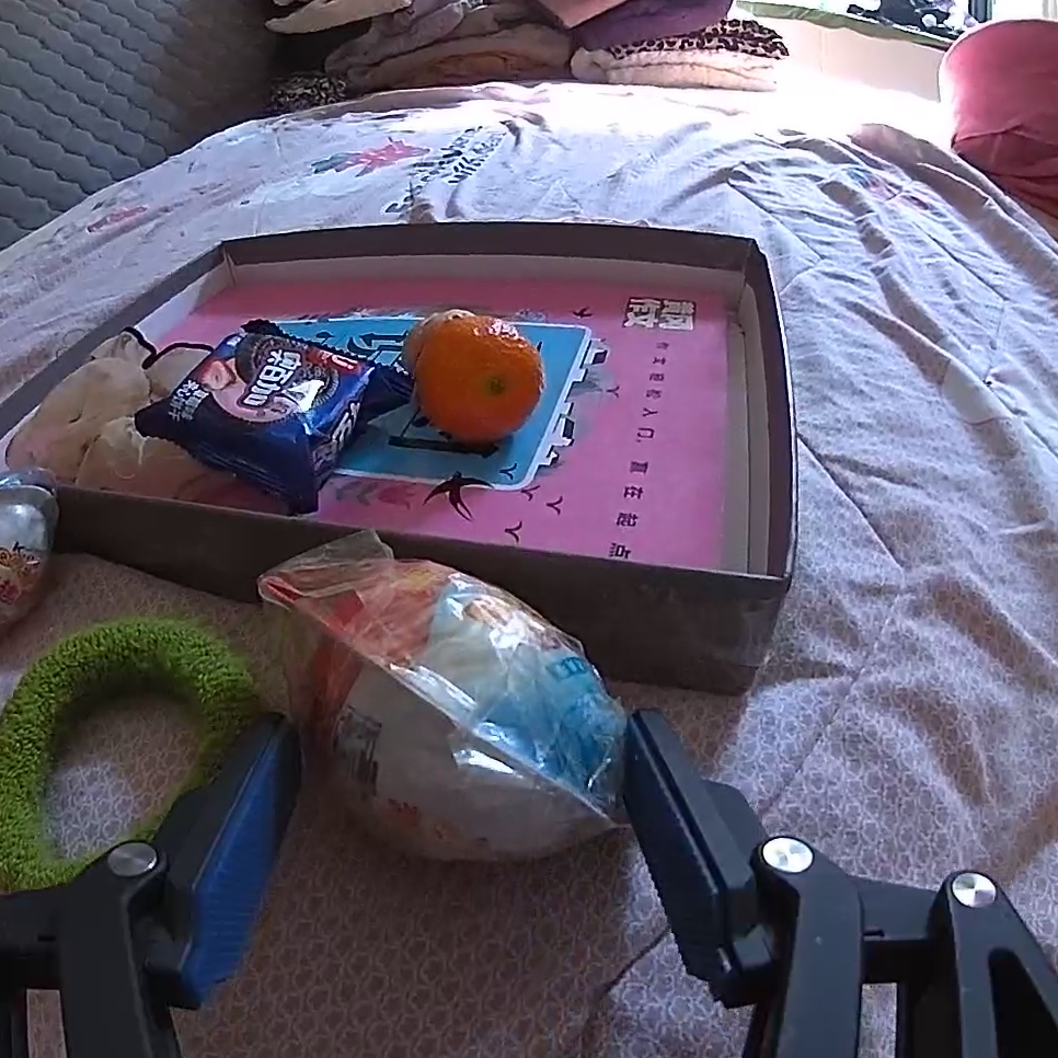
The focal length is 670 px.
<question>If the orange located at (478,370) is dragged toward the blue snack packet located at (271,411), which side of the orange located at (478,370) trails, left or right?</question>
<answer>right</answer>
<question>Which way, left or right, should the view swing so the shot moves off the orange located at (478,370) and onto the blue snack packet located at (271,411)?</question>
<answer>left</answer>
